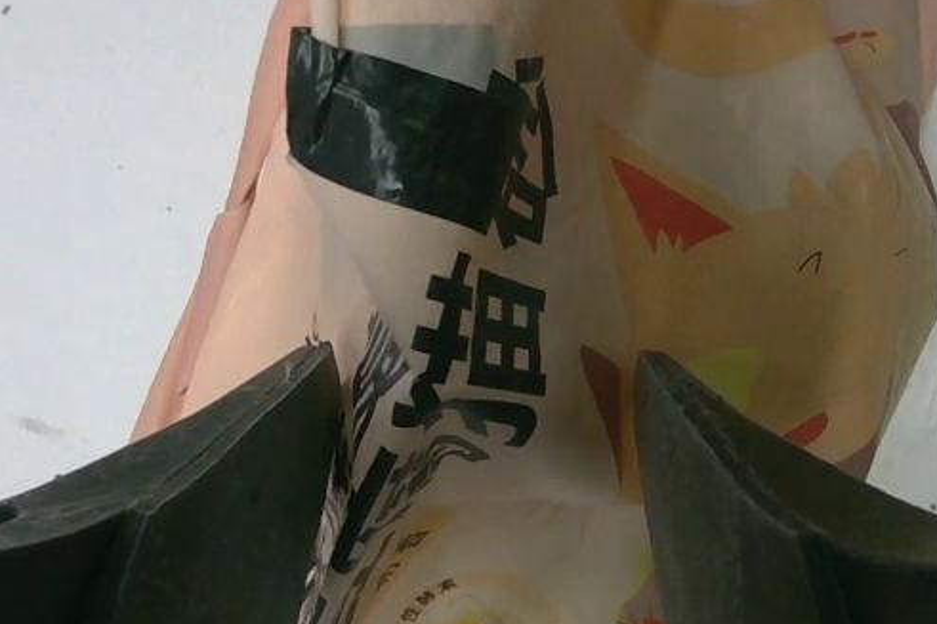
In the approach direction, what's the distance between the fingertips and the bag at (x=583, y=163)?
around 2.0cm
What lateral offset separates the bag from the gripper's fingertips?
right: 1.6cm
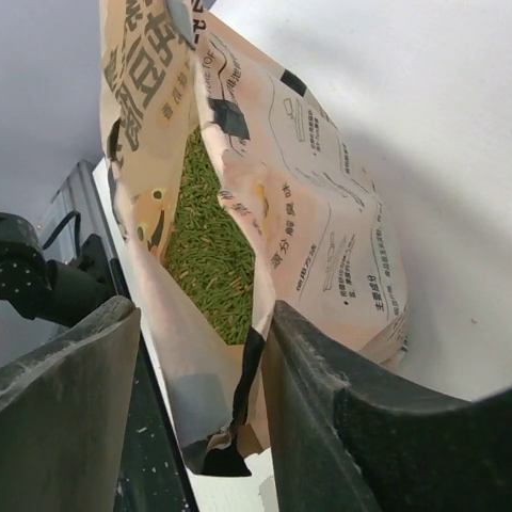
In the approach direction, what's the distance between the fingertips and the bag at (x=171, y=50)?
around 7.6cm
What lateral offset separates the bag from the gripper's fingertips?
left: 0.9cm
